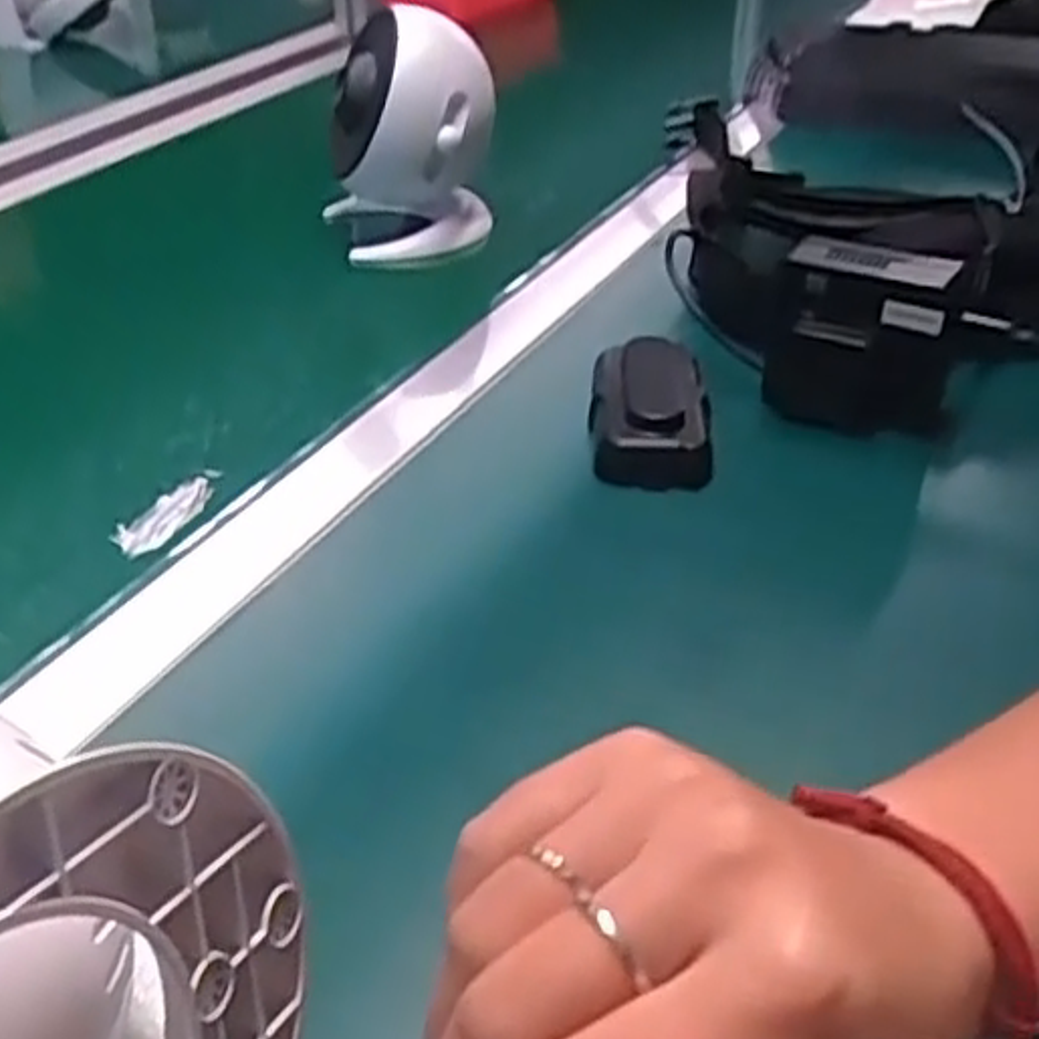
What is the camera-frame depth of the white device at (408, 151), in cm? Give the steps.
Edges: (411, 3), (408, 268)
Actual size parallel to the image plane ≈ 16.7 cm
Size in the image = √((411 - 408)² + (268 - 3)²) = 265 px
Focal length ≈ 1240 px
Distance from the camera = focal length × actual size / size in the image = 1240 × 16.7 / 265 = 78.1 cm
